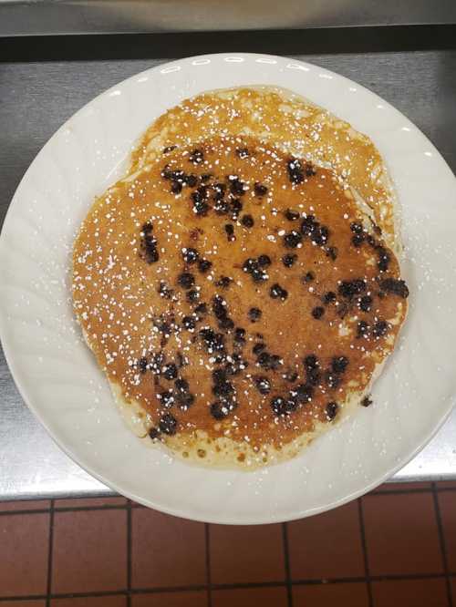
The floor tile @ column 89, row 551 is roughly sixteen centimetres across.
